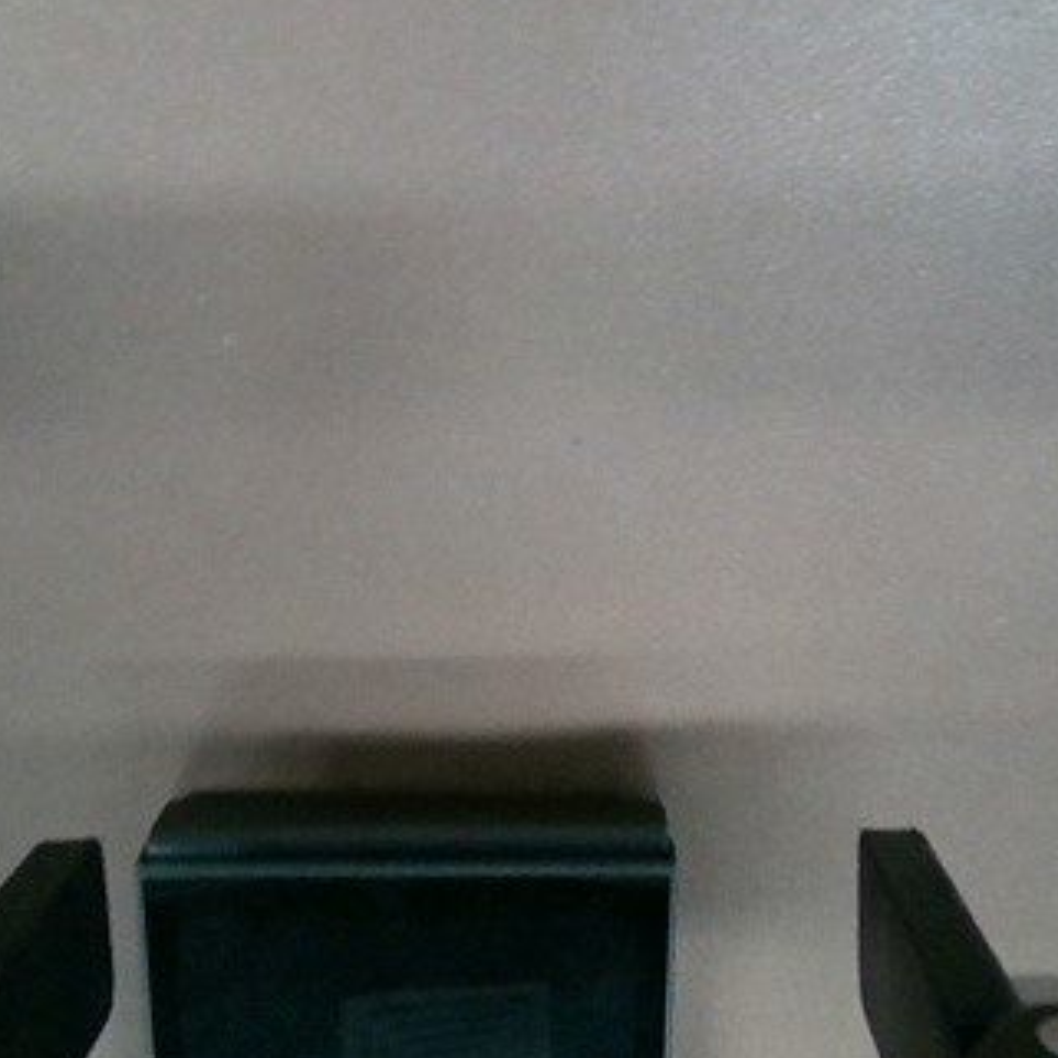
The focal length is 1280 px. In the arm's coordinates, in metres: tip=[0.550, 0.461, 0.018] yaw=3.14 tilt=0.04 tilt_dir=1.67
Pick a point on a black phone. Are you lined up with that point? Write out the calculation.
Black phone: pixel (413, 997)
Going straight down, the gripper lands at: (485, 848)
Error right in the picture ≈ -0.010 m
Error up in the picture ≈ -0.022 m
Picture right, in the arm's axes = (cos(yaw), sin(yaw)) = (cos(3.14), sin(3.14)) = (-1.000, 0.002)
Picture up, in the arm's axes = (-sin(yaw), cos(yaw)) = (-0.002, -1.000)
Move = error right * picture right + error up * picture up = -0.010 * (-1.000, 0.002) + (-0.022) * (-0.002, -1.000) = (0.010, 0.022) m
Goal = tip + move = (0.550, 0.461) + (0.010, 0.022) = (0.560, 0.483) m
Length of the move = sqrt(0.010^2 + 0.022^2) = 0.024 m
Lined up (within 0.02 m)? 0.024 >= 0.02, so no
